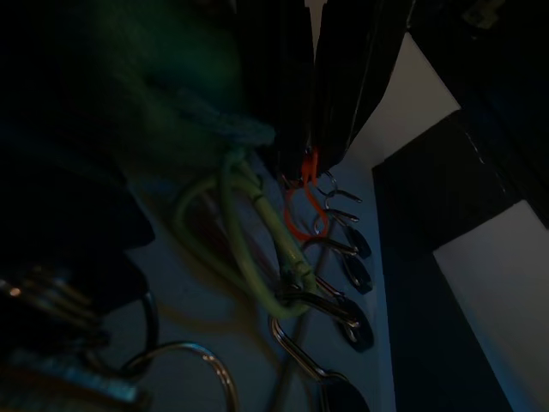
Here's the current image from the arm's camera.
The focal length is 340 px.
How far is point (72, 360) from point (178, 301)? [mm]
28 millimeters or so.
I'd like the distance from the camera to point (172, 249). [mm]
It's about 97 millimeters away.
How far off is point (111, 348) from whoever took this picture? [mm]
Point (111, 348) sits about 75 millimeters away.
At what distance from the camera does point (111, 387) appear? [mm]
68 millimeters.
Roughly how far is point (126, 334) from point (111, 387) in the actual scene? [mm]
12 millimeters or so.
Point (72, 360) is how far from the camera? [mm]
It's 66 millimeters away.
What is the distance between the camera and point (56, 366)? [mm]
Looks like 63 millimeters.
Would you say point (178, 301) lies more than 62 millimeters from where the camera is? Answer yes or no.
yes
